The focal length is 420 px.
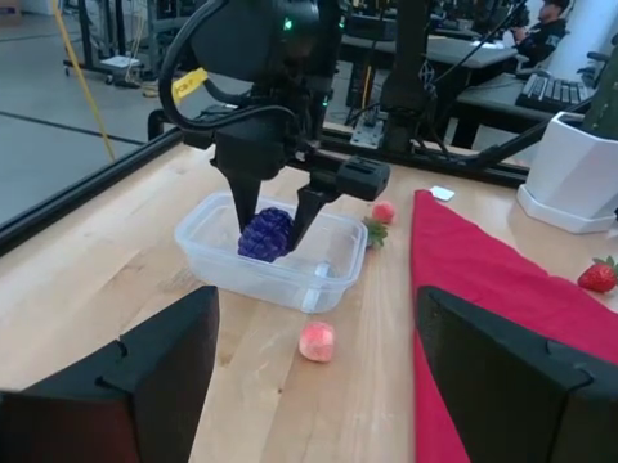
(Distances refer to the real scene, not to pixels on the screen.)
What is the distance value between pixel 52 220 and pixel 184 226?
0.177 metres

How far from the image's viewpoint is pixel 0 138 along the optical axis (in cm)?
268.1

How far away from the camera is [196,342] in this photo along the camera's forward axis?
3.35 inches

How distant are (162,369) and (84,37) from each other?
4.885 meters

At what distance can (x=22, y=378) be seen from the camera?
27.8cm

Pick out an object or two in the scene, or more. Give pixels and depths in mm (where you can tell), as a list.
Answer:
- clear tupperware (200,241)
- pink fruit (316,341): 325 mm

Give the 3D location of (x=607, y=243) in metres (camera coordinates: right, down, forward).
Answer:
(0.414, 0.017, 0.603)

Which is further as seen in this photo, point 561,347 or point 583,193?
point 583,193

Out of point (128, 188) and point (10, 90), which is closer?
point (128, 188)

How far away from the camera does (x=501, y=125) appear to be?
1.056 m

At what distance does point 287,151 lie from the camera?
30.2cm

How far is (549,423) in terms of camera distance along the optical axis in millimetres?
63

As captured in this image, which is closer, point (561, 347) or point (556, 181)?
point (561, 347)

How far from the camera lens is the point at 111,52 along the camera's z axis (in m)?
4.130

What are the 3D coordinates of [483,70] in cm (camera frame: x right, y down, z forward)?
(47.7, -44.4, 117.6)

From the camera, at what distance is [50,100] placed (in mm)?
3407

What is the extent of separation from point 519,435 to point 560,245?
1.946ft
